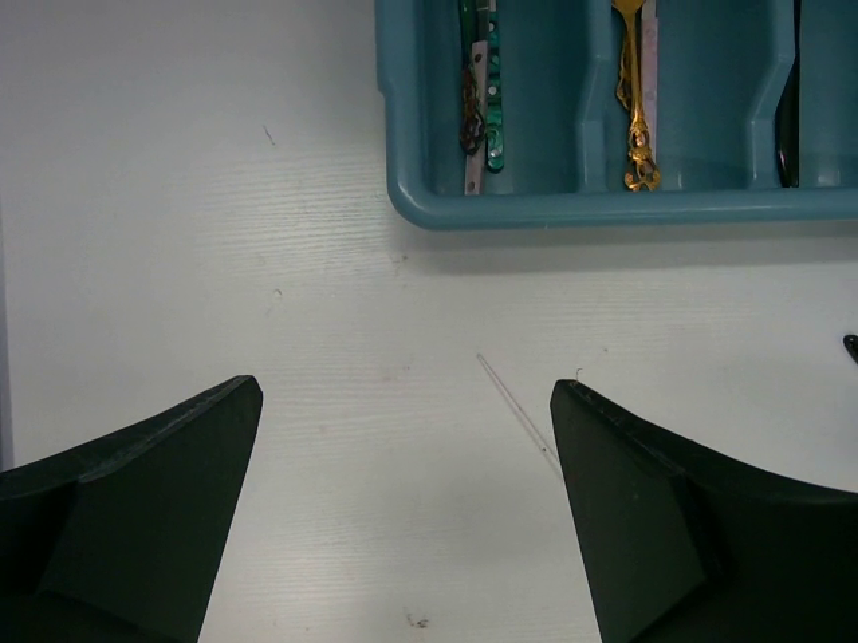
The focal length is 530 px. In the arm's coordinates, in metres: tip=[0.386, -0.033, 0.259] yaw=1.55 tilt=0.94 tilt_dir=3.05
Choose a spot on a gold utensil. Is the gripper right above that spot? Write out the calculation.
Gold utensil: at (641, 174)
Where the gripper would land: (384, 368)
Offset right in the image: about 0.190 m
Offset up in the image: about 0.146 m
Image right, in the arm's axes = (cos(yaw), sin(yaw)) = (cos(1.55), sin(1.55)) = (0.021, 1.000)
Image up, in the arm's axes = (-sin(yaw), cos(yaw)) = (-1.000, 0.021)
Move = offset right * image right + offset up * image up = 0.190 * (0.021, 1.000) + 0.146 * (-1.000, 0.021) = (-0.142, 0.193) m
Goal = tip + move = (0.386, -0.033) + (-0.142, 0.193) = (0.244, 0.160) m
Distance to move = sqrt((-0.142)^2 + 0.193^2) = 0.240 m
Lined up (within 0.02 m)? 0.240 >= 0.02, so no
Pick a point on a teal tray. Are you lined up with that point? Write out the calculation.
Teal tray: at (725, 50)
Where the gripper would land: (384, 368)
Offset right in the image: about 0.237 m
Offset up in the image: about 0.228 m
Image right, in the arm's axes = (cos(yaw), sin(yaw)) = (cos(1.55), sin(1.55)) = (0.021, 1.000)
Image up, in the arm's axes = (-sin(yaw), cos(yaw)) = (-1.000, 0.021)
Move = offset right * image right + offset up * image up = 0.237 * (0.021, 1.000) + 0.228 * (-1.000, 0.021) = (-0.223, 0.242) m
Goal = tip + move = (0.386, -0.033) + (-0.223, 0.242) = (0.163, 0.209) m
Distance to move = sqrt((-0.223)^2 + 0.242^2) = 0.329 m
Lined up (within 0.02 m)? 0.329 >= 0.02, so no
